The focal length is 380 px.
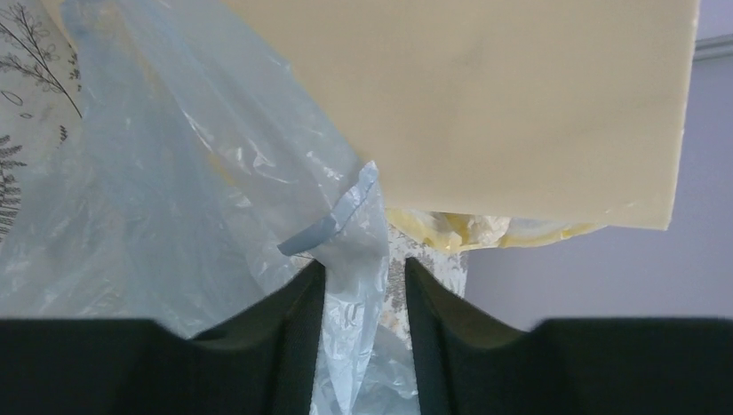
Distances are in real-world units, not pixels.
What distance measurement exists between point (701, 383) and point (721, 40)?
0.903 metres

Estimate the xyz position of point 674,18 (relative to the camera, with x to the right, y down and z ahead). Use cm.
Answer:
(6.0, -3.7, 7.3)

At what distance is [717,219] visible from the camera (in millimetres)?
606

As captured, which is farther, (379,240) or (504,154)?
(379,240)

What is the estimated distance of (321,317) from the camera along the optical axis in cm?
13.0

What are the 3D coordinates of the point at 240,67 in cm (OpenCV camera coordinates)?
(-4.2, -4.7, 12.8)

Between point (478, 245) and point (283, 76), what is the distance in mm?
536

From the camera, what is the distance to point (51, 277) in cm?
20.4

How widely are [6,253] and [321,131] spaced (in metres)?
0.178

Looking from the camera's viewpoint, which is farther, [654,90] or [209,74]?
[209,74]

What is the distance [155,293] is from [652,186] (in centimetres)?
24.9

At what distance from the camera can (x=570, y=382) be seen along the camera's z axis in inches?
1.29

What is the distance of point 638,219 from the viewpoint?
4.58 inches

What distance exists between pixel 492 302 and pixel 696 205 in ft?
1.247

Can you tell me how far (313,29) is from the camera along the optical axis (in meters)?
0.115

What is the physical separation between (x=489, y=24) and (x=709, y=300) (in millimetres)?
735

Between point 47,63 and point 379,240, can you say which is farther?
point 47,63

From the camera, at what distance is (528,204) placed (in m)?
0.133

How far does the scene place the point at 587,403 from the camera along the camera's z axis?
3.0 cm

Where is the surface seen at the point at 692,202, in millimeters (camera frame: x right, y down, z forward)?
(549, -9, 628)

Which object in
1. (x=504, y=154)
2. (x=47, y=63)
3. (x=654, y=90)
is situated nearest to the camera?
(x=654, y=90)

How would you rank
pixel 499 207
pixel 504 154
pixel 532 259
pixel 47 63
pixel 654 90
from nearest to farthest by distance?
pixel 654 90 → pixel 504 154 → pixel 499 207 → pixel 47 63 → pixel 532 259

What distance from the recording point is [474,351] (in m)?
0.049
